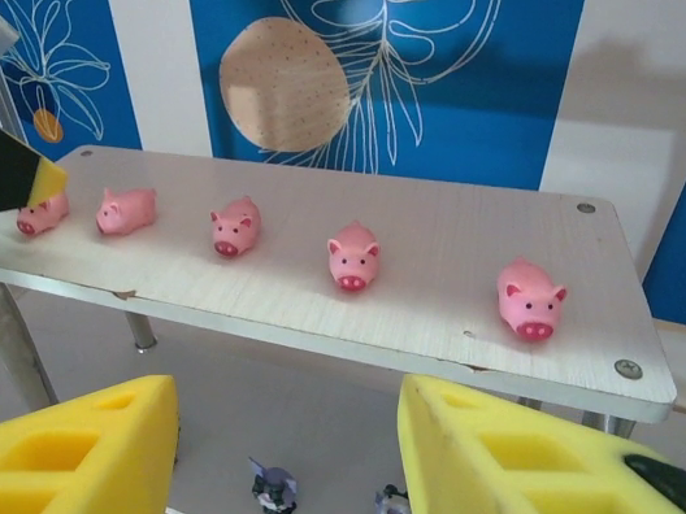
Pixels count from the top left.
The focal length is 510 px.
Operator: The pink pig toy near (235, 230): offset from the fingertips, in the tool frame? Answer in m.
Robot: 0.04 m left, 0.10 m down and 0.24 m forward
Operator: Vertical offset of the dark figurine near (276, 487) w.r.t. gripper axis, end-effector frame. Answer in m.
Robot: 0.35 m down
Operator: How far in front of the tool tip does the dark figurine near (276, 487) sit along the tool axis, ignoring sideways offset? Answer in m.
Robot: approximately 0.23 m
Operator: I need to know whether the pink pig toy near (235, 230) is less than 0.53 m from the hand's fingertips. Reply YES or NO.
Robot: YES
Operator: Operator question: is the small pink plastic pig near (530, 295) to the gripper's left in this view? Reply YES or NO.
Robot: NO
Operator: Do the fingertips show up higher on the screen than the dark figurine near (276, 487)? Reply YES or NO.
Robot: YES
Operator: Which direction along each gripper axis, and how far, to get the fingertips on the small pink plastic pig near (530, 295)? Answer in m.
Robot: 0.13 m right, 0.09 m down and 0.16 m forward
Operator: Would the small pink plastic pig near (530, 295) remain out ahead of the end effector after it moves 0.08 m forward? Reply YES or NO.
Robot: YES
